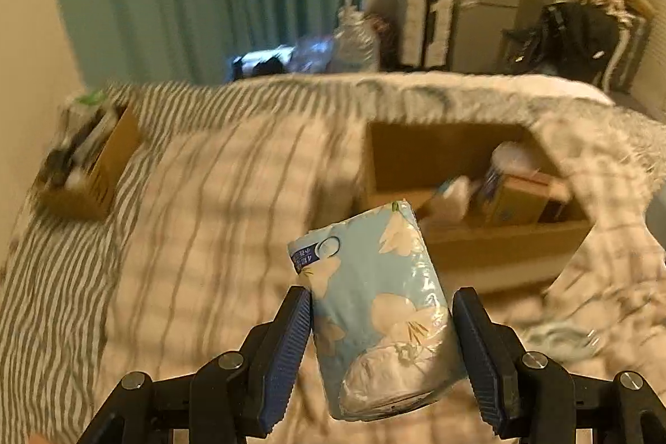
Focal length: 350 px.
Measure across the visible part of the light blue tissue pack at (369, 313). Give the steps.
True size ≈ 4.6 cm
Endpoints: (313, 328), (444, 295)
Size in the image = √((444 − 313)² + (328 − 295)²) = 135 px
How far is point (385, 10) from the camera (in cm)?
210.7
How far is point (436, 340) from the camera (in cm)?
10.1
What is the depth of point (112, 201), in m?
0.467
